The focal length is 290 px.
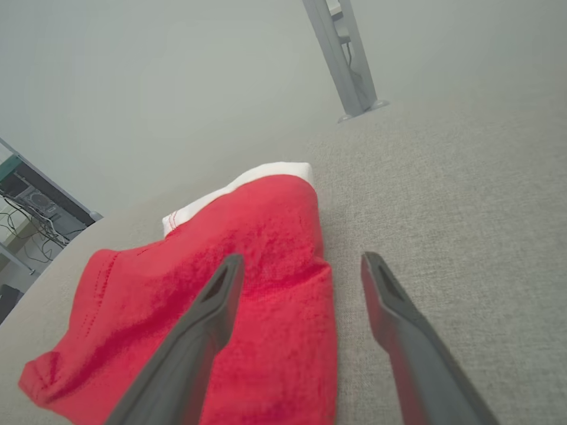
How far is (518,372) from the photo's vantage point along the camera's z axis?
0.338 feet

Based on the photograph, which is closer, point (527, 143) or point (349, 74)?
point (527, 143)

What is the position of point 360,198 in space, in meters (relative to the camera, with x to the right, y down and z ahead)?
(0.058, -0.010, 0.219)

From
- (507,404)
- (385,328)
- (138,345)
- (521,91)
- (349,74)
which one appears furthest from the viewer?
(349,74)

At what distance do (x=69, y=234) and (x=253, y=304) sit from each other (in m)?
1.740

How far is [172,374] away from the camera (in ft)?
0.200

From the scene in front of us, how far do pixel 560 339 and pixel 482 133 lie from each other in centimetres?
15.7

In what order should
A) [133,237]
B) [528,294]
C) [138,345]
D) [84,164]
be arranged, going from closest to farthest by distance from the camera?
[528,294] < [138,345] < [133,237] < [84,164]

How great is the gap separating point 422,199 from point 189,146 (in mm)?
706

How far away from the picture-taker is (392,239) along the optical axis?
0.177 meters

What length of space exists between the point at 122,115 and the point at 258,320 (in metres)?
0.792

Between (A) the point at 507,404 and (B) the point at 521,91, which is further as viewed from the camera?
(B) the point at 521,91

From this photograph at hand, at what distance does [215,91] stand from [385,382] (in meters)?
0.673

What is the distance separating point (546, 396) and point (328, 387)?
8.3 cm

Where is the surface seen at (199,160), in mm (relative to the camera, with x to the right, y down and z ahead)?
(-226, -140, 816)

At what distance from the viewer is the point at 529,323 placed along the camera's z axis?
0.113 m

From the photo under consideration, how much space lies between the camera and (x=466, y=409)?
0.050m

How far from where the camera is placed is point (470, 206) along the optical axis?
6.59 inches

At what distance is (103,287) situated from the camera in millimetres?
157

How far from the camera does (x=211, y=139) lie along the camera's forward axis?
29.88 inches

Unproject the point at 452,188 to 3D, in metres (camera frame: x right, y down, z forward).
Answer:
(0.109, -0.016, 0.185)

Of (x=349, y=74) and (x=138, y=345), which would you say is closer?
(x=138, y=345)

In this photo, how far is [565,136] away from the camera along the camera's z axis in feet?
0.568
